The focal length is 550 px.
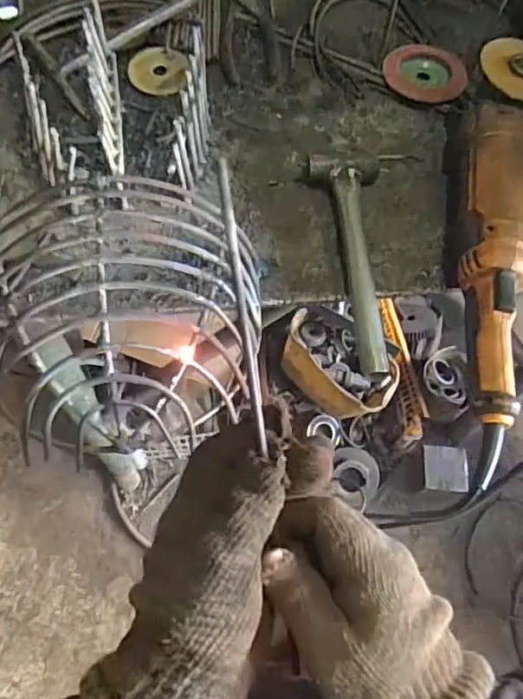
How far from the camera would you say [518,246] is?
0.46 meters

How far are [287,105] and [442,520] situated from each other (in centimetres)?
100.9

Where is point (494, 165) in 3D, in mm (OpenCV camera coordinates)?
(211, -166, 500)

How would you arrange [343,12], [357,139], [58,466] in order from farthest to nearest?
[58,466] → [343,12] → [357,139]

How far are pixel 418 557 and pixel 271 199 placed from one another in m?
1.02

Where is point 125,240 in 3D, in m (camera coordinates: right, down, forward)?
(-0.127, -0.102, 0.518)

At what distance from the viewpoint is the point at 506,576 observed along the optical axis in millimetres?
1222

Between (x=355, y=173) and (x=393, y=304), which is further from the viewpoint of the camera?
(x=393, y=304)

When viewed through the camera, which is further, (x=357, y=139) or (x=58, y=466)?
(x=58, y=466)

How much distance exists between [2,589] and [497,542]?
1.12 m

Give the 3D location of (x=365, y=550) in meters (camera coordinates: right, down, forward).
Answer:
(0.054, 0.104, 0.286)

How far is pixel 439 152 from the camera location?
59.8 cm

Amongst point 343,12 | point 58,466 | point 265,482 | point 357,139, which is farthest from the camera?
point 58,466

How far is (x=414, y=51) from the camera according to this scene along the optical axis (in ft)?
2.12

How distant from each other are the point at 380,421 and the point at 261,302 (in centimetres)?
89.5

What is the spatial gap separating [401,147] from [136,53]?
320mm

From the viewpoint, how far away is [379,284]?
0.52 meters

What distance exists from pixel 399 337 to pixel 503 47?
0.85 m

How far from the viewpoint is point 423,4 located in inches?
27.40

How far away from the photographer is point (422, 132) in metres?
0.61

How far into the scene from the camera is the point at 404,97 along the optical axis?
627 millimetres

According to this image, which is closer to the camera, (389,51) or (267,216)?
(267,216)

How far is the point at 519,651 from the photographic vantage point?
118.4 centimetres
